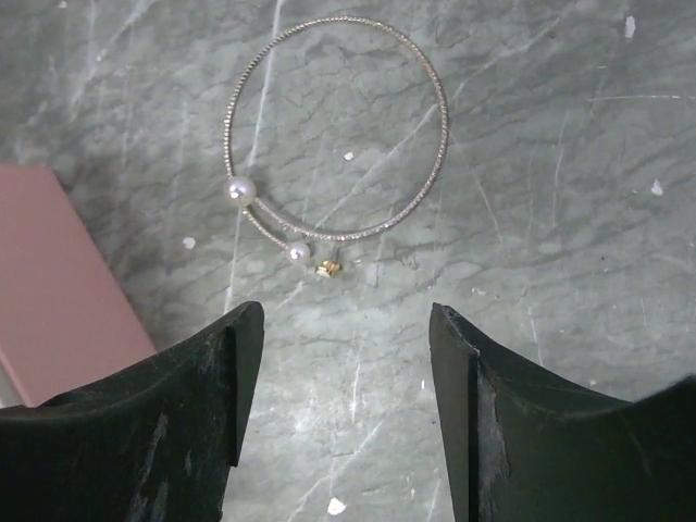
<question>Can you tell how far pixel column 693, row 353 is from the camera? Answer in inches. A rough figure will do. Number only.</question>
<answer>8</answer>
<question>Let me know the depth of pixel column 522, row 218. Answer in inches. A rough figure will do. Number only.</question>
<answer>8</answer>
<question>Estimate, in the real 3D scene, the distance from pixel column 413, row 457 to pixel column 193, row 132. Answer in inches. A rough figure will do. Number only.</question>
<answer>8</answer>
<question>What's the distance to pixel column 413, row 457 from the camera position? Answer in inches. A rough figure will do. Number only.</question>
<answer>9</answer>
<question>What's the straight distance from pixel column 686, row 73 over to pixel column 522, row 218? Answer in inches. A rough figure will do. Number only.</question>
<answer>3</answer>
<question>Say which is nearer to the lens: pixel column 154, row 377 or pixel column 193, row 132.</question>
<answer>pixel column 154, row 377</answer>
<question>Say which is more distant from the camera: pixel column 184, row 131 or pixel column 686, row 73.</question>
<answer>pixel column 184, row 131</answer>
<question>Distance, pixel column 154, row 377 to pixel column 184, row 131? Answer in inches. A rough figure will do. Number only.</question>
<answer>7</answer>
